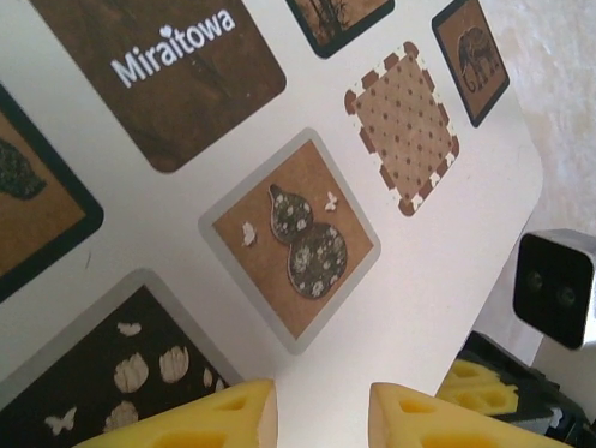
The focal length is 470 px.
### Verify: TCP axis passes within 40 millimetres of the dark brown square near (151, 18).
No.

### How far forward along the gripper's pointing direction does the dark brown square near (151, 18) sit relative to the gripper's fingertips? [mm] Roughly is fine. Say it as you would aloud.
Twenty-six millimetres.

